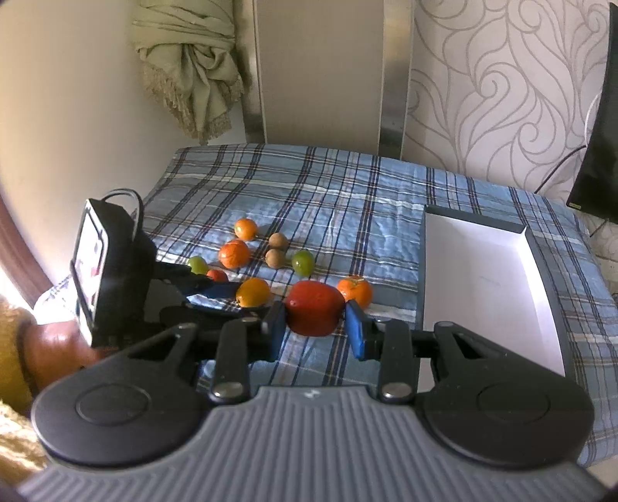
**Question:** Between the red apple at pixel (315, 309) and the yellow-orange fruit at pixel (253, 292), what's the distance?
**Answer:** 177 millimetres

**Question:** Assess if the yellow-orange fruit at pixel (253, 292) is at a larger distance from the camera than the red apple at pixel (315, 309). Write 1 for yes and 0 for no.
**Answer:** 1

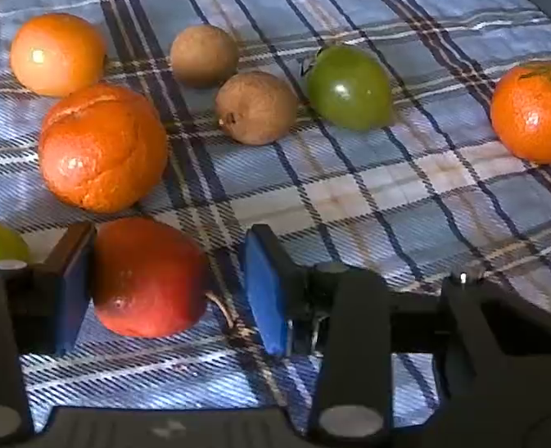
**Question:** Between the red apple at pixel (147, 277) and the paler orange at pixel (56, 54), what's the distance?
**Answer:** 101 millimetres

**Question:** Assess if the paler orange at pixel (56, 54) is at a larger distance from the camera than the point at (414, 409). Write 1 for yes and 0 for no.
**Answer:** 1

